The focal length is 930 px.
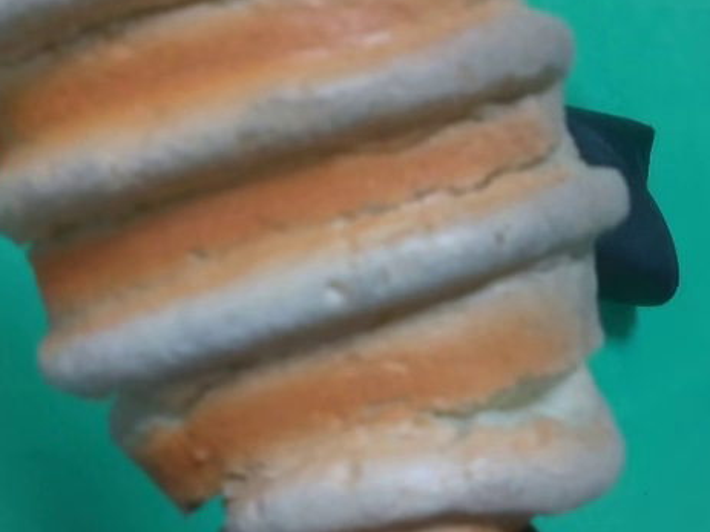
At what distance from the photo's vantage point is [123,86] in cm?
7.5

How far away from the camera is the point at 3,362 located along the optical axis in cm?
30.4

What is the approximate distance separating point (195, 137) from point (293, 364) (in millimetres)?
20

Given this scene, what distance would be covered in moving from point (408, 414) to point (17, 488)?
0.262m

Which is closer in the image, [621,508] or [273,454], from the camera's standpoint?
[273,454]

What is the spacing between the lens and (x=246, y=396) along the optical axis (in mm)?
77

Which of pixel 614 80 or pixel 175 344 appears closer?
pixel 175 344

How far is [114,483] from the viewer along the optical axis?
31.2 centimetres

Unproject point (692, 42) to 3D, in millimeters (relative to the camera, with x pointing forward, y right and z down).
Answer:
(384, 136, -90)

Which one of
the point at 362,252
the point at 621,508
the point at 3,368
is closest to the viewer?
the point at 362,252

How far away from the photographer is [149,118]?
74 mm

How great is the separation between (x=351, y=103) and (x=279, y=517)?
33 mm

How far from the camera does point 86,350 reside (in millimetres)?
77

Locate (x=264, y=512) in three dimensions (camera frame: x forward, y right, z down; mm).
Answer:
(75, -7, 20)

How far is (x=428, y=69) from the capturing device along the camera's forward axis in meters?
0.072

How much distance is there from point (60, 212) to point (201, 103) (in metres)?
0.016

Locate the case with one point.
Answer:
(631, 223)

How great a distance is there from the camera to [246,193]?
0.248 ft
